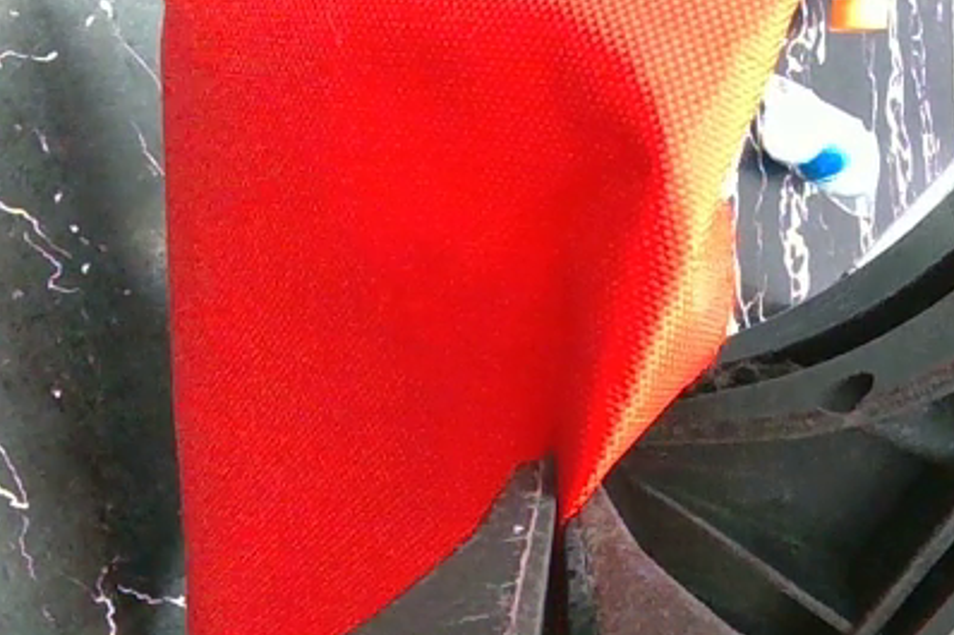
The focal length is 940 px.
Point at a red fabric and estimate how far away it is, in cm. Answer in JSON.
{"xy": [451, 147], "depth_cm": 13.9}
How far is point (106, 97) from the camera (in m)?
0.21
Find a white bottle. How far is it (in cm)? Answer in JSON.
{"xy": [808, 135], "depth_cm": 45.0}
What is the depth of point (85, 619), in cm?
22.6
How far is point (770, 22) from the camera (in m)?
0.12
